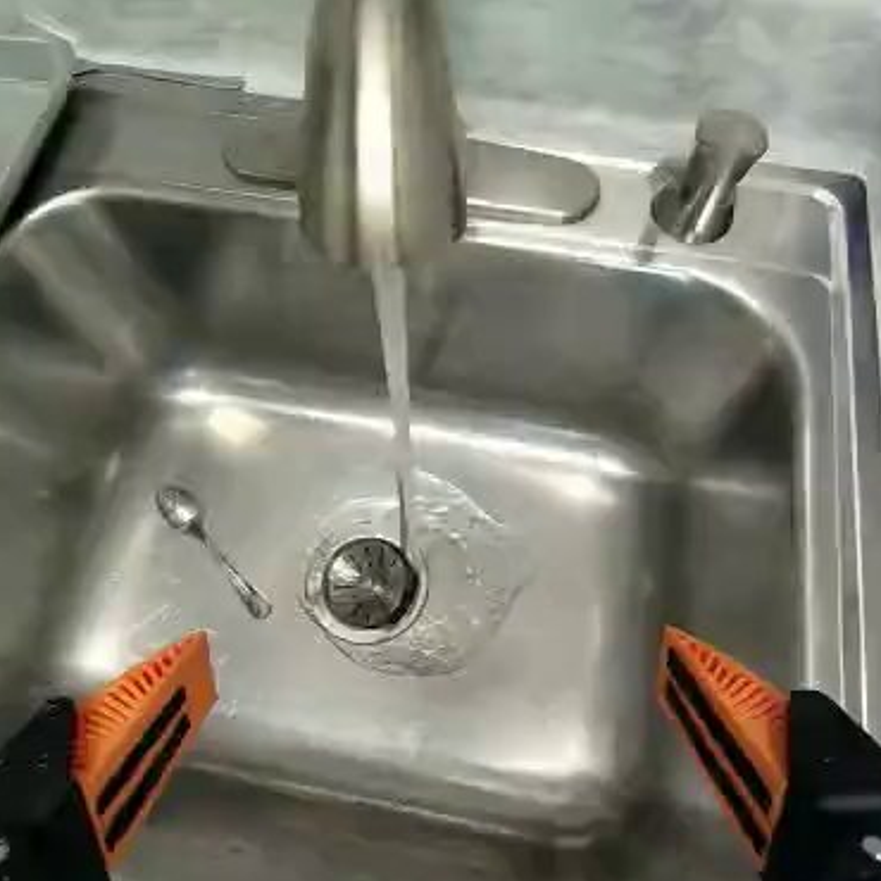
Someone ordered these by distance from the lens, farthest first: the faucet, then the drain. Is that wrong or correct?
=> Wrong.
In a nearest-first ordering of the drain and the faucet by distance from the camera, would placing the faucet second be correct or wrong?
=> Wrong.
